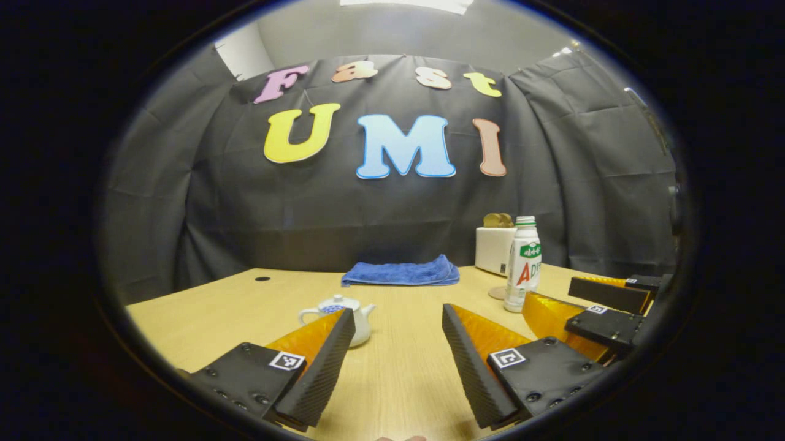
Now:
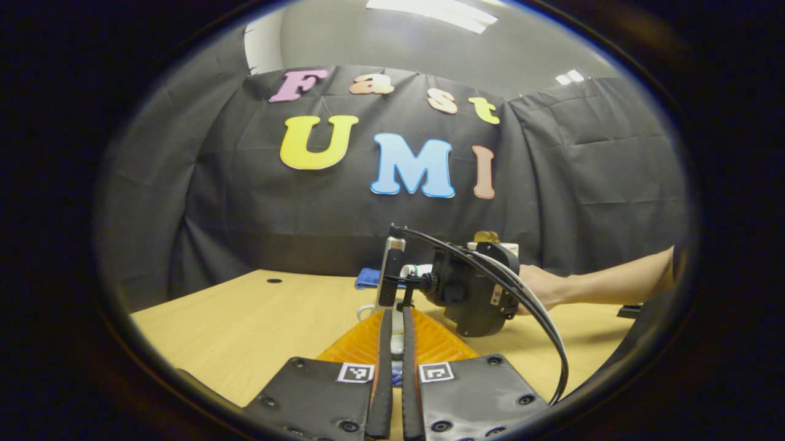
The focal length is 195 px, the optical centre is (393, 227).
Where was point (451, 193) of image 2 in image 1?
[452, 172]
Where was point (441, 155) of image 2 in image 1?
[436, 131]
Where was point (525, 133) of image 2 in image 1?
[532, 105]
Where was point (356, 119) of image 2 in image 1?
[337, 105]
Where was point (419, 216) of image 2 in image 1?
[415, 200]
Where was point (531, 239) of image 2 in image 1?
[553, 220]
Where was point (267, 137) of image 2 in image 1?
[252, 137]
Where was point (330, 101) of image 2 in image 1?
[313, 93]
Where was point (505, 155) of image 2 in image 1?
[513, 129]
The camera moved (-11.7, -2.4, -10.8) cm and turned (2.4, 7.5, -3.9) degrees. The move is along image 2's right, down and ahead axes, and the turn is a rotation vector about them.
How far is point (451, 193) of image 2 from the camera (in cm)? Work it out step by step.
Match in image 1: (452, 172)
Lens distortion: too large to triangulate
Depth ≈ 85.7 cm
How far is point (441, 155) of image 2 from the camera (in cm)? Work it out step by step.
Match in image 1: (436, 131)
Lens distortion: too large to triangulate
Depth ≈ 86.2 cm
